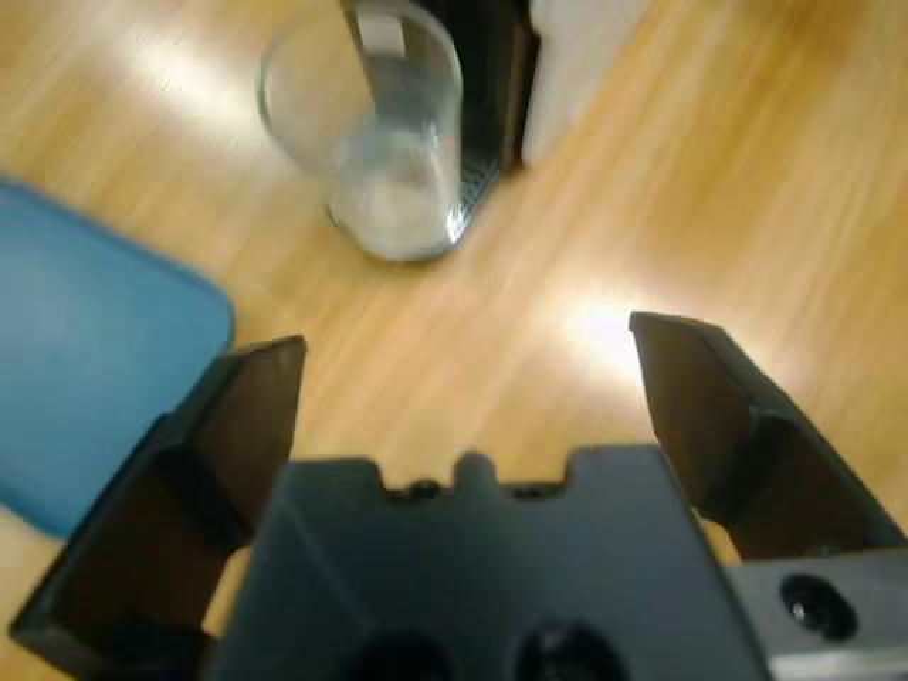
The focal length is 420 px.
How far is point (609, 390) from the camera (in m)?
0.239
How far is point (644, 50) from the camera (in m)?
0.270
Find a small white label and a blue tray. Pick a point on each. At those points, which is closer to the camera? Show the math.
Small white label: pixel (379, 31), depth ≈ 15.6 cm
Blue tray: pixel (111, 329), depth ≈ 24.6 cm
Compare the depths: 15.6 < 24.6
Closer: small white label
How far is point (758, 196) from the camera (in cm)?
25.4
